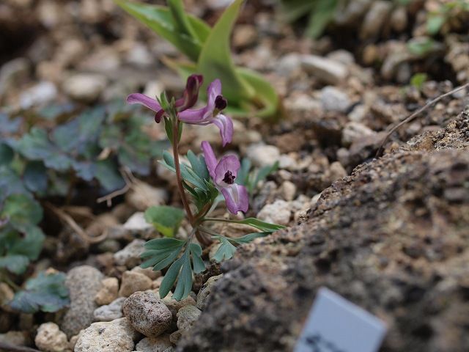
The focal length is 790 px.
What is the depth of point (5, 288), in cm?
32.4
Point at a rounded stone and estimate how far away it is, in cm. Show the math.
Position in the image: (147, 313)
Endpoints: (128, 298), (165, 329)
Size in pixels = √((165 - 128)² + (329 - 298)²) = 48 px
True size ≈ 1.7 cm
Depth = focal length × true size / size in pixels = 790 × 1.7 / 48 = 28.0 cm
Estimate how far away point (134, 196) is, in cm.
35.8
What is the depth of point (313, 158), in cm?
35.3
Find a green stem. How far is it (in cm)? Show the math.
Position in the image: (180, 184)
Endpoints: (171, 119), (201, 243)
Size in pixels = √((201 - 171)² + (243 - 119)²) = 128 px
True size ≈ 4.6 cm
Depth = focal length × true size / size in pixels = 790 × 4.6 / 128 = 28.4 cm
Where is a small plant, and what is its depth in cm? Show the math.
Position in the image: (199, 189)
Endpoints: (184, 297), (199, 75)
Size in pixels = √((199 - 184)² + (297 - 75)²) = 223 px
True size ≈ 7.8 cm
Depth = focal length × true size / size in pixels = 790 × 7.8 / 223 = 27.6 cm
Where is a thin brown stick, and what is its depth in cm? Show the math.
Position in the image: (76, 226)
Endpoints: (46, 204), (101, 241)
Size in pixels = √((101 - 46)² + (241 - 204)²) = 66 px
True size ≈ 2.9 cm
Depth = focal length × true size / size in pixels = 790 × 2.9 / 66 = 34.7 cm
